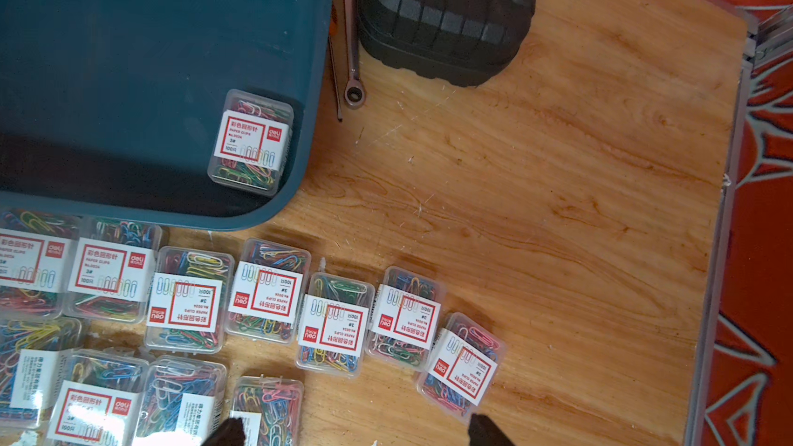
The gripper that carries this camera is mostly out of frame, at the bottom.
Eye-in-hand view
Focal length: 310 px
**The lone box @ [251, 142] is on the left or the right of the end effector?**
Left.

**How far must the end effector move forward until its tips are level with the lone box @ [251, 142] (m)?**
0.186 meters.

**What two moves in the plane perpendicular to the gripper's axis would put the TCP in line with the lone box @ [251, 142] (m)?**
0.083 meters left; 0.053 meters up.

